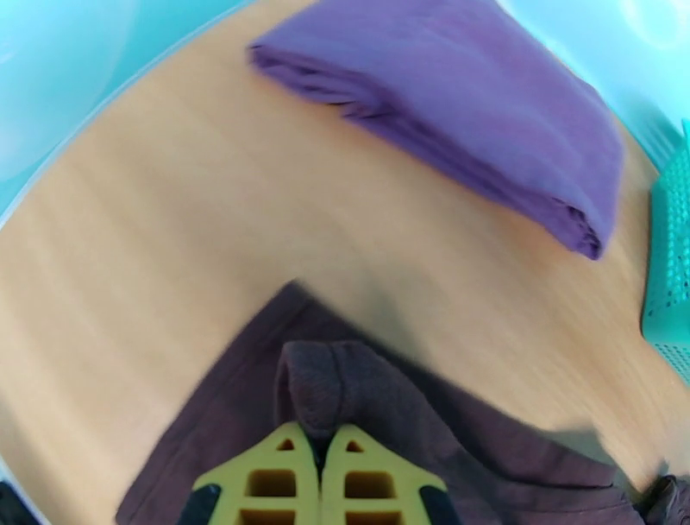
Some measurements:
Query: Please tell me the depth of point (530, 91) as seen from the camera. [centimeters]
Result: 24.2
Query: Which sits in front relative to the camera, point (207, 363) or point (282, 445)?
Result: point (282, 445)
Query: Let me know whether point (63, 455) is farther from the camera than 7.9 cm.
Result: yes
